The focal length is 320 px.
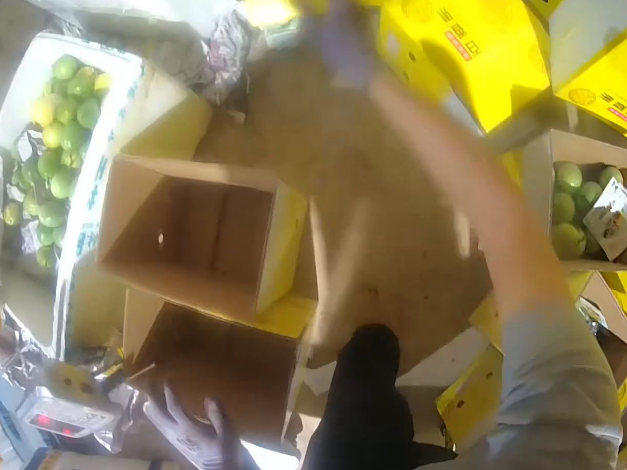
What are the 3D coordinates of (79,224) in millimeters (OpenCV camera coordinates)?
(-357, -11, 389)

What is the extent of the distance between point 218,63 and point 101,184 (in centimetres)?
39.2

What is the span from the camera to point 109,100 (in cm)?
36.9

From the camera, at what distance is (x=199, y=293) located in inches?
26.19

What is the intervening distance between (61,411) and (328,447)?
0.40 m

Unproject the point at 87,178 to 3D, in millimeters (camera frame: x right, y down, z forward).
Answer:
(-339, -81, 382)

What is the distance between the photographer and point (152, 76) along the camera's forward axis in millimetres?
400

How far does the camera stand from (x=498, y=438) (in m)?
0.15

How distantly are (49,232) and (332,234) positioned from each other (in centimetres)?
59.4

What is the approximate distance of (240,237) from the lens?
2.183ft

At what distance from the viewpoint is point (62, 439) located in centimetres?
60.2

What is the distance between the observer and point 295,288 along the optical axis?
631mm

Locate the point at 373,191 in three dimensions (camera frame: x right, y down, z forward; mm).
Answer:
(121, -87, 627)

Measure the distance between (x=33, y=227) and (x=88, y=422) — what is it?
1.425 ft

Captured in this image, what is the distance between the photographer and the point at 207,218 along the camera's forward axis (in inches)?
25.46

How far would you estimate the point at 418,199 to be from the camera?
625 millimetres
